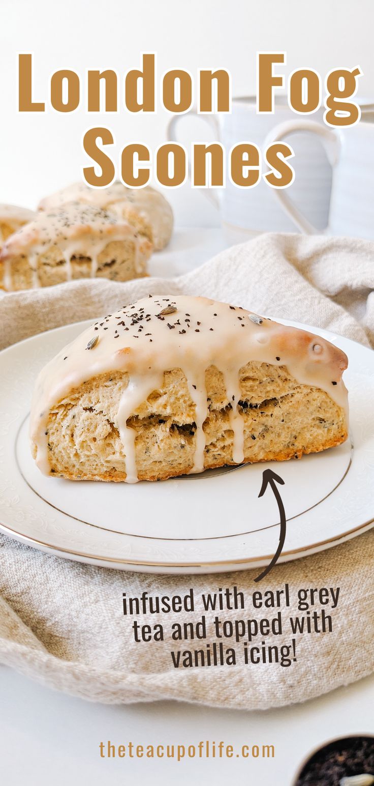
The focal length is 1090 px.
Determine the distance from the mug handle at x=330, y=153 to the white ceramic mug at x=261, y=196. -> around 8.7 cm
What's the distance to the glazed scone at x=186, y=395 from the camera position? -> around 42.5 cm
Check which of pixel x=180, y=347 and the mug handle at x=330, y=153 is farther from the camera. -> the mug handle at x=330, y=153
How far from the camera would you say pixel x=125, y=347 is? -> around 41.9 cm
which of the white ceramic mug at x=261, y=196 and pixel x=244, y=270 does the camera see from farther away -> the white ceramic mug at x=261, y=196
